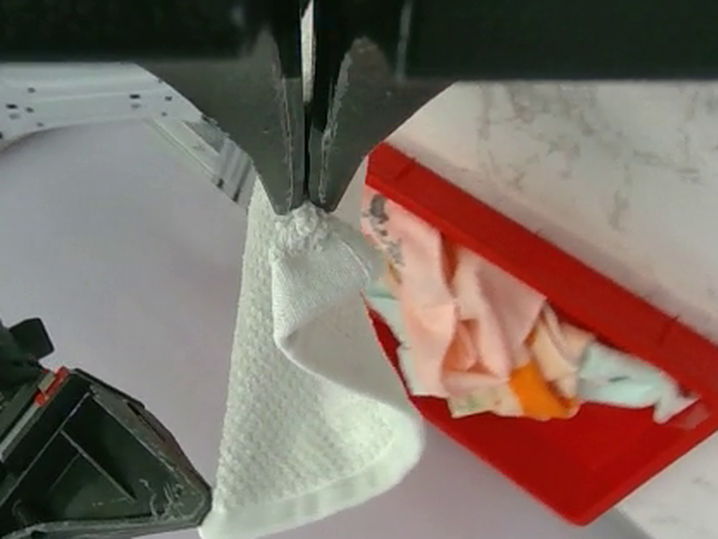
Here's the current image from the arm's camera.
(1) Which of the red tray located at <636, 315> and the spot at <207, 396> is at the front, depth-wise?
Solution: The red tray located at <636, 315>.
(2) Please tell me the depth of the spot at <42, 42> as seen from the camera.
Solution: 32 millimetres.
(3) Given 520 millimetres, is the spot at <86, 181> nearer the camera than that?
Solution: No.
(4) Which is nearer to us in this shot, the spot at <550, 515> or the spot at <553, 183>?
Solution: The spot at <553, 183>.
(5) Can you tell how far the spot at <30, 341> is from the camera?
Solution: 380 millimetres.
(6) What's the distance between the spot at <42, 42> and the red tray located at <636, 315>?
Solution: 657 millimetres.
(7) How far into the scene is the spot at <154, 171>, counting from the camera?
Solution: 933 millimetres.
